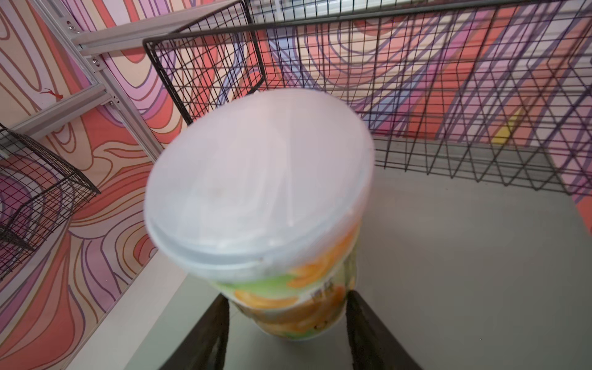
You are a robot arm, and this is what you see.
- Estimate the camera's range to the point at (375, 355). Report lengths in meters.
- Around 0.066 meters.
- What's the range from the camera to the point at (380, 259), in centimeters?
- About 12.1 centimeters from the camera.
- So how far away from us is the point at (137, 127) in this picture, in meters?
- Maybe 0.551 meters.
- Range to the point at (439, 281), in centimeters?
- It's 10.7 centimeters away.
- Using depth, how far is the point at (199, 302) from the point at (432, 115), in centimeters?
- Looks like 34.3 centimeters.
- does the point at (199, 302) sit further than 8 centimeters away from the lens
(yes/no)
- yes
